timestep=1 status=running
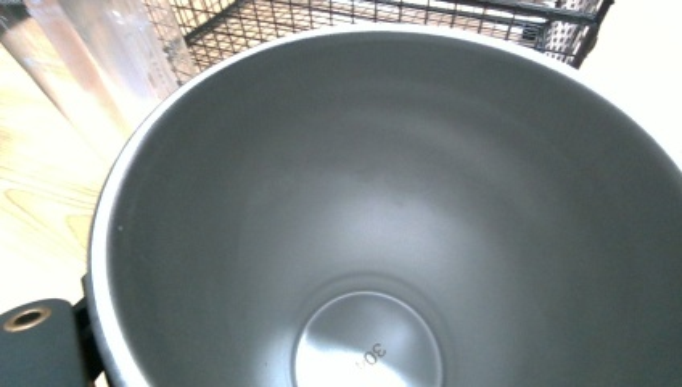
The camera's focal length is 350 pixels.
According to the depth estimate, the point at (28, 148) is 26.0 cm from the camera.
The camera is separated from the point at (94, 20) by 14.0 cm.
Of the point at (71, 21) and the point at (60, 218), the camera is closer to the point at (71, 21).
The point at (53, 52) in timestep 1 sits 14.4 cm from the camera.
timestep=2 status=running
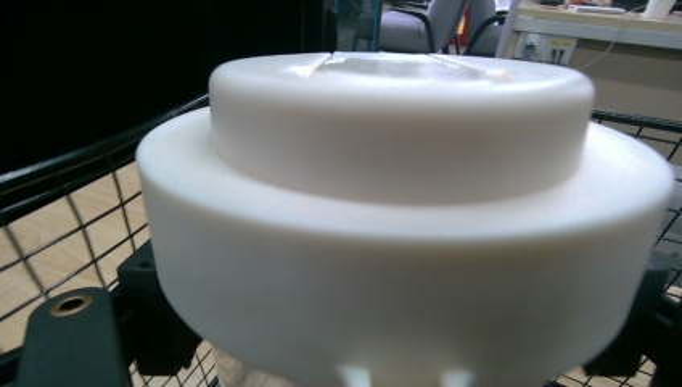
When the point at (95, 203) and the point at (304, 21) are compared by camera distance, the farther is the point at (304, 21).
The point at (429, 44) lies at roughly 291.1 cm from the camera.
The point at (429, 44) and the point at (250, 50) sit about 212.7 cm from each other.
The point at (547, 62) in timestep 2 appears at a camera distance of 115.4 cm.
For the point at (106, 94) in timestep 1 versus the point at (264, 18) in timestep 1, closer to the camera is the point at (106, 94) in timestep 1.
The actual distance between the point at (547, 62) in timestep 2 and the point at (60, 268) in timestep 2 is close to 135.8 cm.
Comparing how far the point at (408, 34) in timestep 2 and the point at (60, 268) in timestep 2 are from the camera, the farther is the point at (408, 34) in timestep 2.
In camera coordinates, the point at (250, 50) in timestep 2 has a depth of 122.8 cm.
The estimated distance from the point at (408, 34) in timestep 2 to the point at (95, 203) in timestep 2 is 300.7 cm.
